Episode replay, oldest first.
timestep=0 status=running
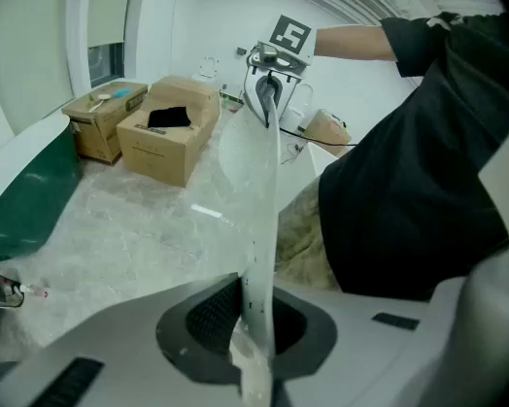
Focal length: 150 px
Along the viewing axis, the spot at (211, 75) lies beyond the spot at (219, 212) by 103.0 cm.
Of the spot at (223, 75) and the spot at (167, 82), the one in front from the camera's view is the spot at (167, 82).
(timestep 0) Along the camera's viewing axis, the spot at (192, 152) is 100.0 cm out.
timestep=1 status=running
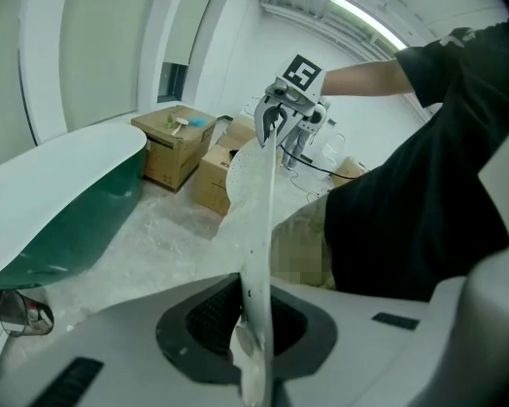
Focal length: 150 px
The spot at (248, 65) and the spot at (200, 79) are 145.0 cm apart.
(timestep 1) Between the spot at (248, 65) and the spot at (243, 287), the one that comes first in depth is the spot at (243, 287).
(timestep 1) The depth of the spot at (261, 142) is 28.6 cm.
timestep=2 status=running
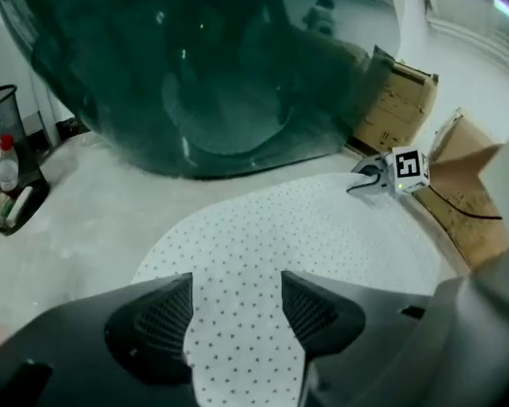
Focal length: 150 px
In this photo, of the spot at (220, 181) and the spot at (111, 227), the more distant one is the spot at (220, 181).
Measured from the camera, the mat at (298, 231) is 16.5 cm away.
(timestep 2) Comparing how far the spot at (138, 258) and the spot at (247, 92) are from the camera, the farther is the spot at (247, 92).
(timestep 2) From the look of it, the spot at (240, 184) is 27.5 cm from the camera.
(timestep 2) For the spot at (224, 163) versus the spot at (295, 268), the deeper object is the spot at (224, 163).
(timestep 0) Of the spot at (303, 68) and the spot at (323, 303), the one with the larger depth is the spot at (303, 68).
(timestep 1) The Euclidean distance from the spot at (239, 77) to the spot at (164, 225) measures 315.8 cm.
